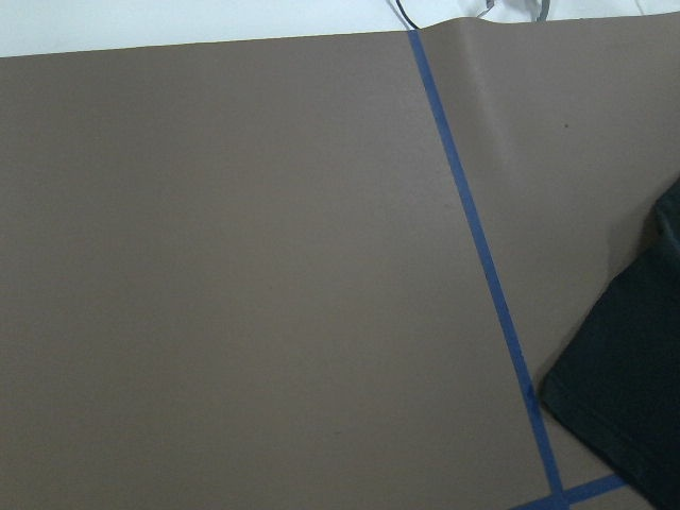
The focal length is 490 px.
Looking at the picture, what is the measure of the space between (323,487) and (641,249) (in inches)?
12.86

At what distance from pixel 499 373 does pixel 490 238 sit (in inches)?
4.19

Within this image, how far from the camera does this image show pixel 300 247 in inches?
14.40

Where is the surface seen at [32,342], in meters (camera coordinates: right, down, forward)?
(-0.195, 0.054, 0.313)

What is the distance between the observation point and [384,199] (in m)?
0.391

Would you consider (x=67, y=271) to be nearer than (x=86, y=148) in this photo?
Yes

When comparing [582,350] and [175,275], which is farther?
[582,350]

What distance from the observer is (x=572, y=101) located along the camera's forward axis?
1.508 ft

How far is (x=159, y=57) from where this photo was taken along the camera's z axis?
39.5 centimetres

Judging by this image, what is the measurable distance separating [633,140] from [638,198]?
0.197ft

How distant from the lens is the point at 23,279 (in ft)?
1.061

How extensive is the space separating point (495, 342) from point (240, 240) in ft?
0.669

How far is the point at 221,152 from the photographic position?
0.379 metres

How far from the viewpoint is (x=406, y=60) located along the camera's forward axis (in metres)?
0.440

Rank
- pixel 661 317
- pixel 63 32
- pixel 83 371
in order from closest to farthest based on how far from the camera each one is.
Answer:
1. pixel 83 371
2. pixel 661 317
3. pixel 63 32

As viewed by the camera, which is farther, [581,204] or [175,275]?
[581,204]

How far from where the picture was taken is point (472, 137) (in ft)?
1.398

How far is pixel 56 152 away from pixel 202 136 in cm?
10.2

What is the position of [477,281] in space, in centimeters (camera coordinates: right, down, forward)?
(10.6, 1.8, 38.4)

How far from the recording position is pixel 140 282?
33.7 centimetres

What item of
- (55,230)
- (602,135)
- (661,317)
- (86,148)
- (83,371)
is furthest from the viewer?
(602,135)

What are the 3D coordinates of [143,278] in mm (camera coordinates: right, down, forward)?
(-134, 14, 338)

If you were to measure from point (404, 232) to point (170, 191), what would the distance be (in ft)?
0.583
